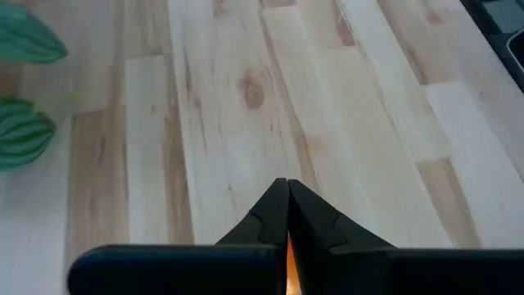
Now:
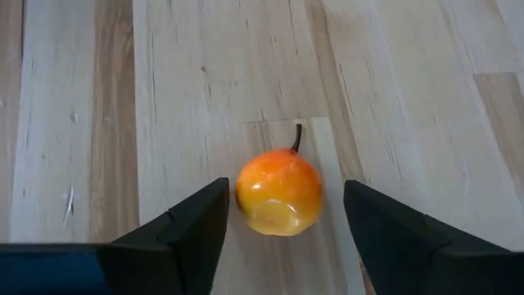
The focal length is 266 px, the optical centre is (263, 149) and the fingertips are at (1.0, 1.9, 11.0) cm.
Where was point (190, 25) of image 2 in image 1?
[219, 161]
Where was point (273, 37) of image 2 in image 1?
[271, 162]
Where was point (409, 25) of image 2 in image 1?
[366, 135]
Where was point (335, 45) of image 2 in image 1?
[313, 159]
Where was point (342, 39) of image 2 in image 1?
[318, 154]
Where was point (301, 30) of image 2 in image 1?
[290, 152]
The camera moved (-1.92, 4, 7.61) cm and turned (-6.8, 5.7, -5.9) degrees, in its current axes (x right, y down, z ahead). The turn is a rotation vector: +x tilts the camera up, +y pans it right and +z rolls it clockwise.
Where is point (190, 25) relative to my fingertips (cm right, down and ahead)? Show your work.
Match in image 1: (219, 161)
Lens distortion: small
Without the rotation = (219, 161) rotated by (6.8, -5.7, 5.9) degrees = (192, 123)
Disparity in y = 123 − 25 = 98 px
Pixels from centre = 123 − 149 = -26 px
Depth = (focal length × move down − pixels from centre × move ahead) / disparity = (266 × 4 − (-26) × 7.61) / 98 = (1064 − (-197.86)) / 98 = 1261.86 / 98 = 12.9 cm
Right of the camera = (x − centre x) × depth / focal length = (190 − 263) × 12.9 / 266 = -3.5 cm
Down from the camera = (y − centre y) × depth / focal length = (25 − 149) × 12.9 / 266 = -6.0 cm
Offset = (right, down, depth) − fingertips = (-3.5, -6.0, 12.9) − (1.0, 1.9, 11.0) = (-4.5, -7.9, 1.9) cm
Between the fingers? no
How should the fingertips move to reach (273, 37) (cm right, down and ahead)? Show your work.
Match in image 1: (271, 162)
Lens distortion: small
Without the rotation = (271, 162) rotated by (6.8, -5.7, 5.9) degrees = (245, 130)
Disparity in y = 130 − 37 = 93 px
Pixels from centre = 130 − 149 = -19 px
Depth = (focal length × move down − pixels from centre × move ahead) / disparity = (266 × 4 − (-19) × 7.61) / 93 = (1064 − (-144.59)) / 93 = 1208.59 / 93 = 13.0 cm
Right of the camera = (x − centre x) × depth / focal length = (273 − 263) × 13.0 / 266 = 0.5 cm
Down from the camera = (y − centre y) × depth / focal length = (37 − 149) × 13.0 / 266 = -5.5 cm
Offset = (right, down, depth) − fingertips = (0.5, -5.5, 13.0) − (1.0, 1.9, 11.0) = (-0.5, -7.4, 2.0) cm
Between the fingers? no
